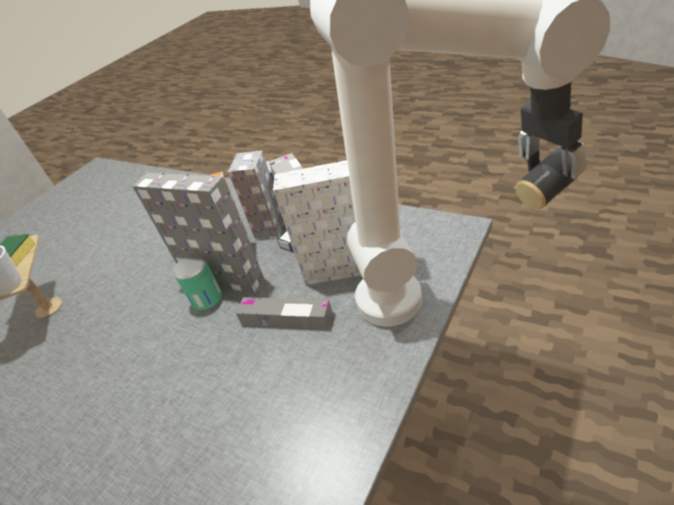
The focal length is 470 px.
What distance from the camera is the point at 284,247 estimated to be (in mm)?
1172

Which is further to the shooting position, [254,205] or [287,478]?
[254,205]

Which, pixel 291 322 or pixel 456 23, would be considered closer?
pixel 456 23

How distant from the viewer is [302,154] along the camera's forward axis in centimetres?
290.2

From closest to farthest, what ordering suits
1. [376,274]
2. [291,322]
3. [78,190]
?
[376,274], [291,322], [78,190]

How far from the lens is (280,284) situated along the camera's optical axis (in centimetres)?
108.7

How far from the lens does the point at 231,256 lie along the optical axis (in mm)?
1014

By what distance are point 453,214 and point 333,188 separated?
0.391 m

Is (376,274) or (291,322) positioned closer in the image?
(376,274)

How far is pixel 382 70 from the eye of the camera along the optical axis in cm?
63.9

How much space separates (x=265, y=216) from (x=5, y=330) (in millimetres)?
695

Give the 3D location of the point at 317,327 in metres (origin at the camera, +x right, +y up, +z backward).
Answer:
(-0.041, -0.155, -0.966)

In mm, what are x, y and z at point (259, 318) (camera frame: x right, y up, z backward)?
(-164, -139, -985)

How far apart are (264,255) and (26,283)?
521 mm

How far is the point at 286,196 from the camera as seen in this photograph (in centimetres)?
90.8

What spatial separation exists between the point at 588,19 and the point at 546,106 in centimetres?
14.3

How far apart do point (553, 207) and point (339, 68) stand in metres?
1.751

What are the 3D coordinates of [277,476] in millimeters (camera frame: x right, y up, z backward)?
(-95, -360, -752)

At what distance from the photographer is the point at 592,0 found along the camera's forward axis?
60.1cm

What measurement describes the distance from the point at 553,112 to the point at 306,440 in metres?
0.669

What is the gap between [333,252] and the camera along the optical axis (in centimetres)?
100.7

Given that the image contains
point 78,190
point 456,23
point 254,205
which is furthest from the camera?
point 78,190

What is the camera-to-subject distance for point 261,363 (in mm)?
927
